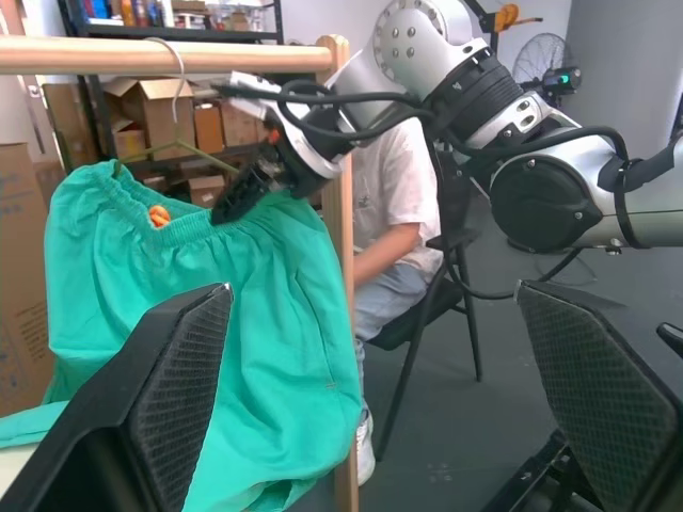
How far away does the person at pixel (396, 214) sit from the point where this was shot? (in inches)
36.3 inches
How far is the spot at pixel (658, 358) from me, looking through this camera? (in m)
0.065 meters
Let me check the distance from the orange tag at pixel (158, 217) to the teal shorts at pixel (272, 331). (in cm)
14.9 centimeters
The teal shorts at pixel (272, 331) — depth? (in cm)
37.2 centimeters
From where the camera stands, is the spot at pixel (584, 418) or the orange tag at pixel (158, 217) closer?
the spot at pixel (584, 418)
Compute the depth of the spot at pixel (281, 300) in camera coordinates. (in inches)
14.9 inches
